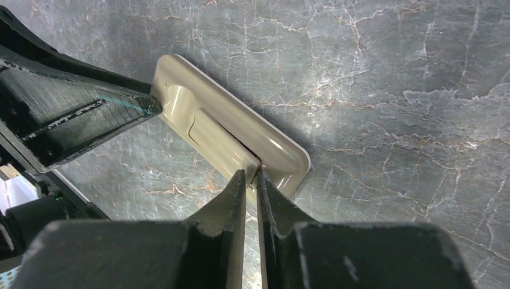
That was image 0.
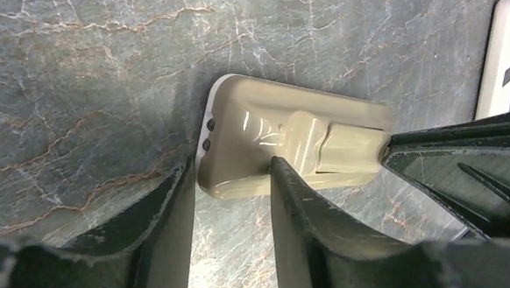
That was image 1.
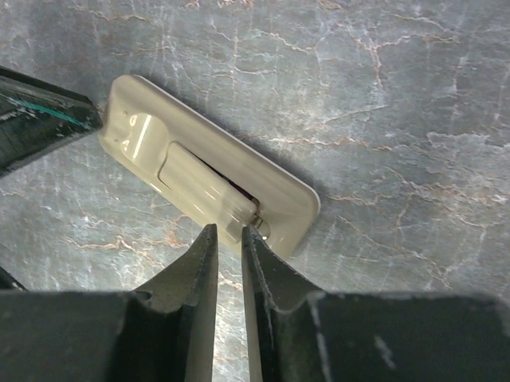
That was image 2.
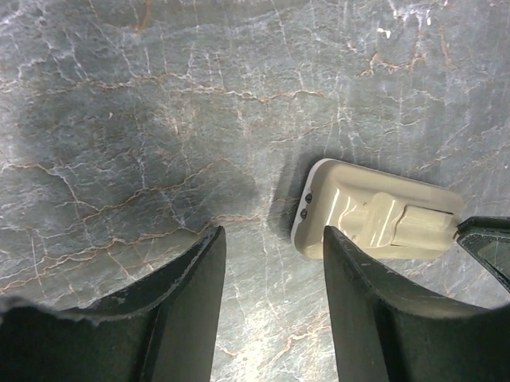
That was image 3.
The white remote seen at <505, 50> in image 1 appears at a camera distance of 35 cm.
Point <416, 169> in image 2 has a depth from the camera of 15 cm.
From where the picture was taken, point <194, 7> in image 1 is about 13 cm away.
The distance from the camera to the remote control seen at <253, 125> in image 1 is 14 cm.
